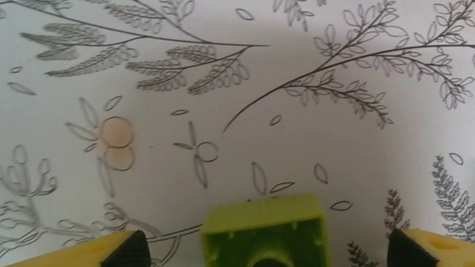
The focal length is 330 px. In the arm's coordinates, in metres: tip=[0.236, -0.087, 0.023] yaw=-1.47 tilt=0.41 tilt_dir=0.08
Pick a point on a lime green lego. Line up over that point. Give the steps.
Lime green lego: pixel (265, 247)
Spot straight below the gripper: (267, 245)
Offset right in the picture ≈ -0.001 m
Offset up in the picture ≈ 0.002 m
Picture right, in the arm's axes = (cos(yaw), sin(yaw)) = (cos(-1.47), sin(-1.47)) = (0.101, -0.995)
Picture up, in the arm's axes = (-sin(yaw), cos(yaw)) = (0.995, 0.101)
Move = offset right × picture right + offset up × picture up = -0.001 × (0.101, -0.995) + 0.002 × (0.995, 0.101) = (0.002, 0.001) m
Goal = tip + move = (0.236, -0.087) + (0.002, 0.001) = (0.238, -0.086) m
Distance to move = √(0.002² + 0.001²) = 0.002 m
Lined up already (within 0.02 m)? 0.002 < 0.02, so yes
